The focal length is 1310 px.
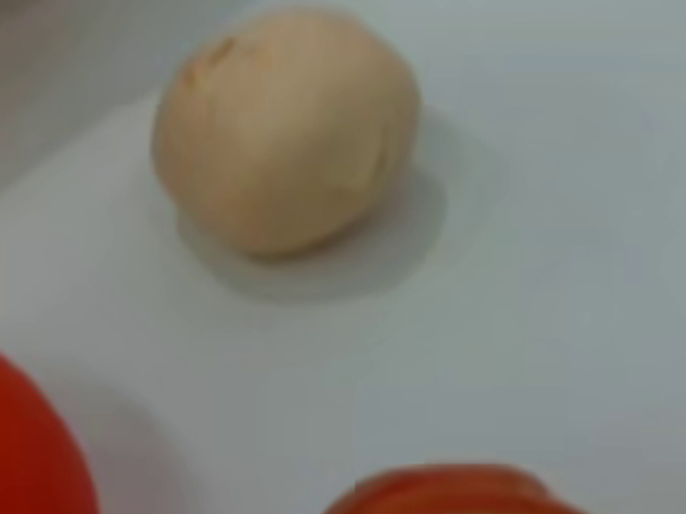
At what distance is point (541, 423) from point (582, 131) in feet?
0.272

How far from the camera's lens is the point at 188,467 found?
265mm

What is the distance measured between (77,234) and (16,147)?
0.035m

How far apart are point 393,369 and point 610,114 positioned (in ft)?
0.298

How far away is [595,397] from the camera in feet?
0.897

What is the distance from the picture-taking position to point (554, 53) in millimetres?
338

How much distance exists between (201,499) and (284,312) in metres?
0.048

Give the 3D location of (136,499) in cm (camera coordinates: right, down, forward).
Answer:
(-4.1, 4.8, 26.0)

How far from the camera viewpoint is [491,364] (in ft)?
0.916

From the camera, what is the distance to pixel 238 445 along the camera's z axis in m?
0.268

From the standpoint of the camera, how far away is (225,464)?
0.870 feet

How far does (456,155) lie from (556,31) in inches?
2.02

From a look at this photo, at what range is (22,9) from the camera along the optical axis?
1.174 feet

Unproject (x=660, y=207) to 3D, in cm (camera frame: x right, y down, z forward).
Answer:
(7.1, -1.1, 30.5)

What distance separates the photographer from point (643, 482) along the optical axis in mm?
261

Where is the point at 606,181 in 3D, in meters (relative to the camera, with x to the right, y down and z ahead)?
(0.060, -0.017, 0.310)

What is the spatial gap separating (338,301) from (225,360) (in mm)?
29

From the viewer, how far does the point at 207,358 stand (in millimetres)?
282
